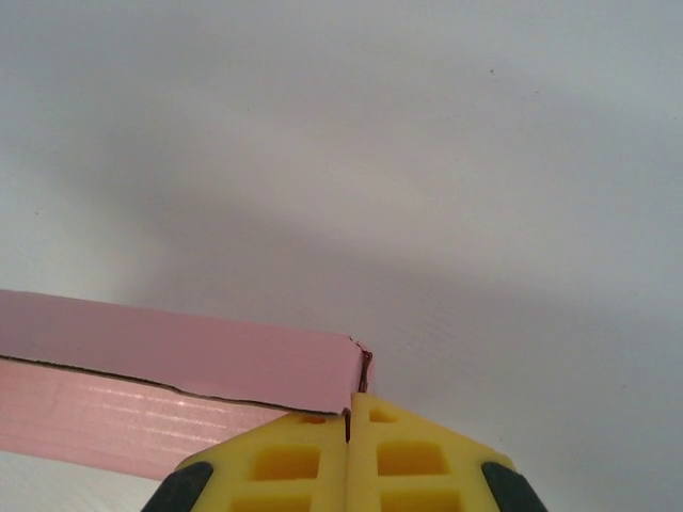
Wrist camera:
**In terms of depth, which comes first from the camera: the point at (210, 258) or the point at (52, 90)?**
The point at (210, 258).

**How far is the point at (446, 476) located from the point at (308, 92)?**
262 millimeters.

**How far away from the viewer does the point at (308, 92) sit?**
278 millimeters.

